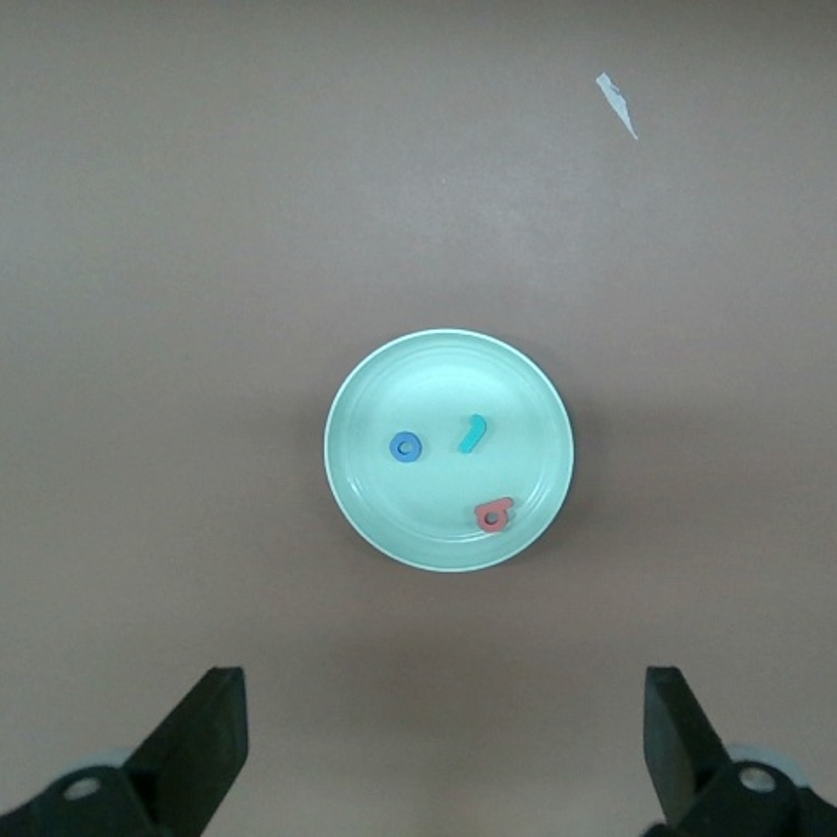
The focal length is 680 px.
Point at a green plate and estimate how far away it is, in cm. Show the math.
Position in the image: (443, 384)
Opposite edges: (325, 450), (572, 450)
Size in the image = 572 - 325 = 247 px
Real size ≈ 19.8 cm
Distance = focal length * real size / size in the image = 680 * 19.8 / 247 = 54.5 cm
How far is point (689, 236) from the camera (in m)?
0.524
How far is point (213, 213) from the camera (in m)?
0.532
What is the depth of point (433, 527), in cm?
56.7
